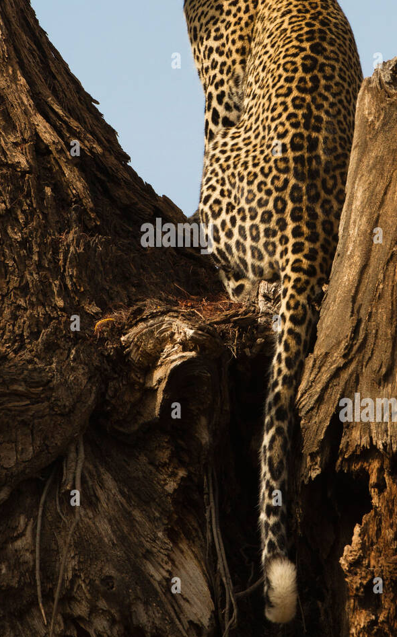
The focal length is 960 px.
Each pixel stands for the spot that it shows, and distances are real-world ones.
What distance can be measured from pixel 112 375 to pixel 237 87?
10.00 feet

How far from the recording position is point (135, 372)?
547 centimetres

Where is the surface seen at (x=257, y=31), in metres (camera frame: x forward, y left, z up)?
(7.44, -0.46, 2.24)

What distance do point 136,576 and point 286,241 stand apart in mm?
2174

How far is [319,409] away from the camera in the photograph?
5232 mm

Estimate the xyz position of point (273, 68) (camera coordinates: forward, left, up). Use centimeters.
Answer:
(667, -53, 175)

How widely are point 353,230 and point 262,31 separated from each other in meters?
2.80

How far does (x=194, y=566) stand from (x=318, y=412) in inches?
47.1

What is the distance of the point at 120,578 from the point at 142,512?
39 cm

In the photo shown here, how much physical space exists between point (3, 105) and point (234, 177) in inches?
63.6

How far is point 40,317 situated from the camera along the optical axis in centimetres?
534

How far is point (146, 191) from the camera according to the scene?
696 cm

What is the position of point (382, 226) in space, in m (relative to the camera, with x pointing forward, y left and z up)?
(5.01, -0.96, 0.48)

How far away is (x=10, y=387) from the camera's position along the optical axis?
515 cm

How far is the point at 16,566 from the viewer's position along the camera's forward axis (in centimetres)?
538

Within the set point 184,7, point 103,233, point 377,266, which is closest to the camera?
point 377,266

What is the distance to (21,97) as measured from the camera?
6144 mm

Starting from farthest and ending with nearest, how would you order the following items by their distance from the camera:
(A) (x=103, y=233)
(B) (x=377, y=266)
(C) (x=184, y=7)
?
(C) (x=184, y=7) > (A) (x=103, y=233) > (B) (x=377, y=266)

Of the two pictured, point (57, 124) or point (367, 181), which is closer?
point (367, 181)

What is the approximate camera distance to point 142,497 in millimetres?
5631

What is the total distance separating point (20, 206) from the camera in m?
5.70

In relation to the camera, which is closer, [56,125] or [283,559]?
[283,559]

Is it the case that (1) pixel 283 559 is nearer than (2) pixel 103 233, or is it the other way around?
(1) pixel 283 559
